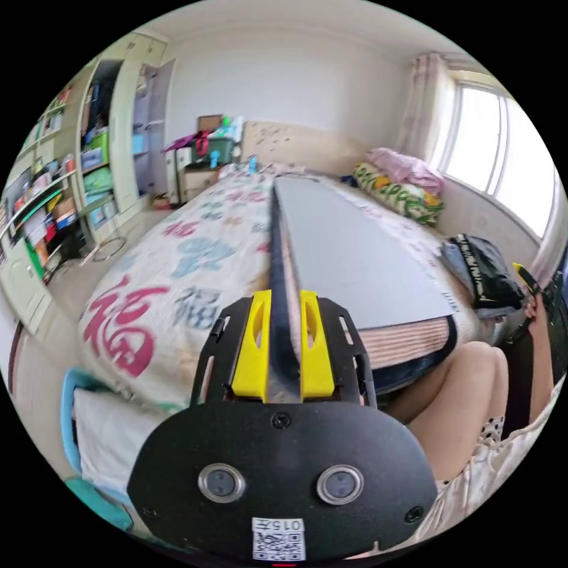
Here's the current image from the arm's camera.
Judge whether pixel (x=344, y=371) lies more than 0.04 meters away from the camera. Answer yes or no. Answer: yes
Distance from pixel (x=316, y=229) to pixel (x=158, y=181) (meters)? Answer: ~3.484 meters
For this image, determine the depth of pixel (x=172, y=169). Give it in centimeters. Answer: ~196.1 centimeters
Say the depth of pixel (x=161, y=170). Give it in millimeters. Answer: ~2147 millimeters
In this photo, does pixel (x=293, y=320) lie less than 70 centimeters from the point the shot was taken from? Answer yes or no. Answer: yes
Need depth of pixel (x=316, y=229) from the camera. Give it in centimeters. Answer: ~68.3 centimeters
